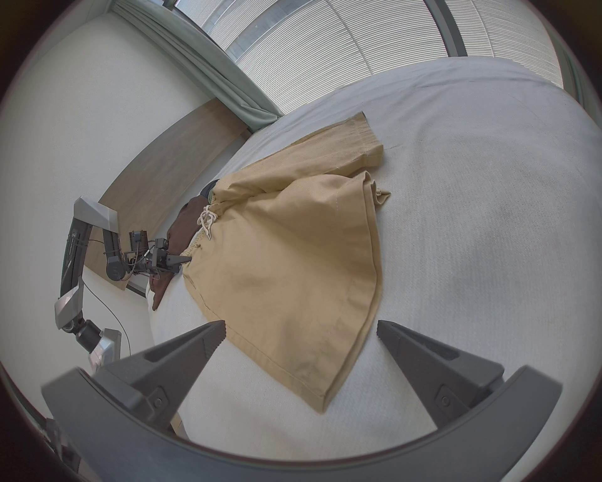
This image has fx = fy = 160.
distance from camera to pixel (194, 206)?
Around 54.1 centimetres.
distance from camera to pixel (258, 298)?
Around 16.8 centimetres.
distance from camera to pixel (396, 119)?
Around 21.3 centimetres.
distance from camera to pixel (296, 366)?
Around 10.5 centimetres.
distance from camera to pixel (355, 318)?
Around 10.4 centimetres.
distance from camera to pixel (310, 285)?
Around 14.1 centimetres.
